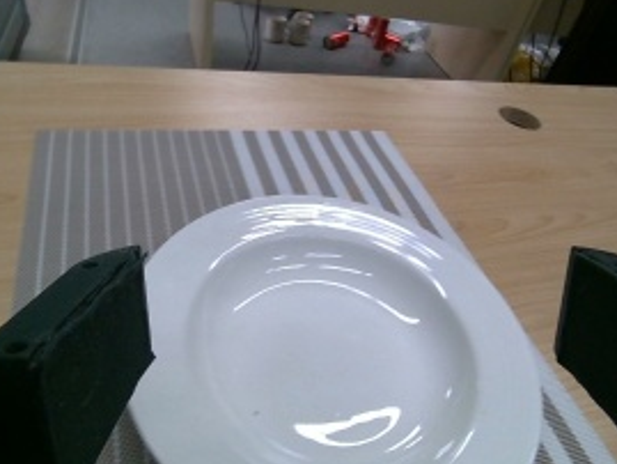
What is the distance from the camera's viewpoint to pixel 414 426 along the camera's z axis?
24.8cm

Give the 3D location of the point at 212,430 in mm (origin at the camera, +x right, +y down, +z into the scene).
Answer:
(-41, 84, 208)

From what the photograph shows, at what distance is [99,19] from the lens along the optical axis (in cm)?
209.5

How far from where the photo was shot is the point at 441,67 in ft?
7.810

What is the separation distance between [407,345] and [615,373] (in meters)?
0.210

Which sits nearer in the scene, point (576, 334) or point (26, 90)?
point (576, 334)

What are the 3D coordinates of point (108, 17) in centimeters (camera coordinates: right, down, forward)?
(-84.7, -90.8, 212.4)

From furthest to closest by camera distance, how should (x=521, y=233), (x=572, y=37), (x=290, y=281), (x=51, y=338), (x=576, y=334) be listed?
1. (x=572, y=37)
2. (x=521, y=233)
3. (x=290, y=281)
4. (x=576, y=334)
5. (x=51, y=338)

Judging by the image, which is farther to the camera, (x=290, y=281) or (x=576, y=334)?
(x=290, y=281)

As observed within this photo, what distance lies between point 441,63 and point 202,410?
7.988 ft

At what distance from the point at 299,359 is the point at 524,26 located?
1979mm

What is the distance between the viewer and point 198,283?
265 millimetres

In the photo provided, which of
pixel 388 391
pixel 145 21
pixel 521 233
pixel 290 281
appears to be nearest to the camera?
pixel 388 391

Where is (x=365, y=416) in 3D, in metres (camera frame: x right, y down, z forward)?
(0.029, 0.094, 0.251)

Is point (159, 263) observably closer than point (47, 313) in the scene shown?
No

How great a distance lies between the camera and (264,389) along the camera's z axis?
0.253m

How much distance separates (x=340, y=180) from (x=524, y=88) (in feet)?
1.161

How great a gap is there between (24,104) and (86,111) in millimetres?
49

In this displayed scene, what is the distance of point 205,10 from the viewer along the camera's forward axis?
164.1 centimetres

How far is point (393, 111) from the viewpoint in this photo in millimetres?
516

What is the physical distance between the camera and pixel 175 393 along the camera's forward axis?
21.6 centimetres

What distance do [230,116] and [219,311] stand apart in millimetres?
235

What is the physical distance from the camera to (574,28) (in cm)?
151.3
